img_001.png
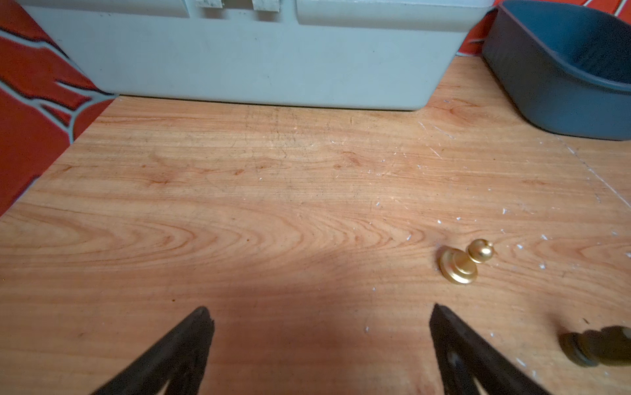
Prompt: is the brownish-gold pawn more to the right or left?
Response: Right

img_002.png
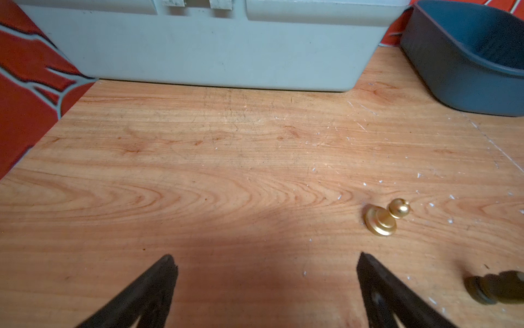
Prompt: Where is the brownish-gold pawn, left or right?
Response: Right

